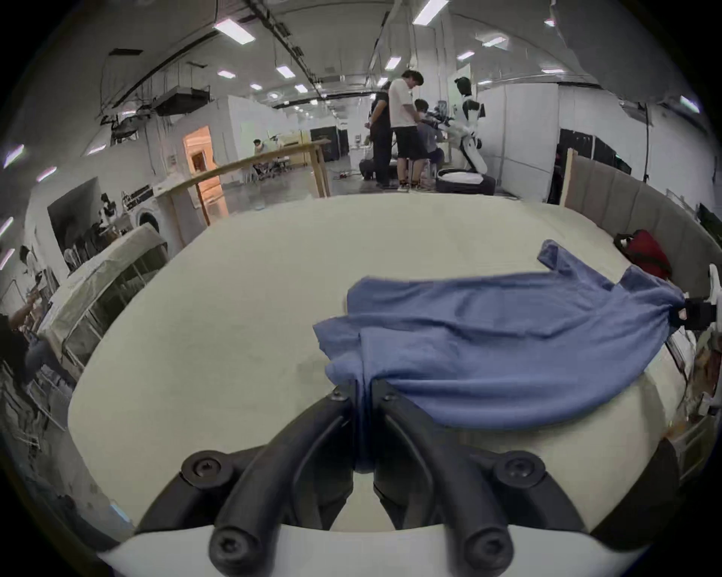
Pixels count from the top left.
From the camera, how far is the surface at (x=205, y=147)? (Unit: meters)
Approximately 4.57 m.

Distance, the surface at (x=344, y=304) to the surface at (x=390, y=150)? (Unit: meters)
I get 2.92 m.

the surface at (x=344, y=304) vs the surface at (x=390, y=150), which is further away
That would be the surface at (x=390, y=150).

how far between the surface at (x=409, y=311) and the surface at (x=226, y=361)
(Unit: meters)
The distance is about 0.29 m.

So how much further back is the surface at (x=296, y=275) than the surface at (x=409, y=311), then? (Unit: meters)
by 0.13 m

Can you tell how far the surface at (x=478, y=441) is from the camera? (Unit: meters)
Estimated at 0.14 m.

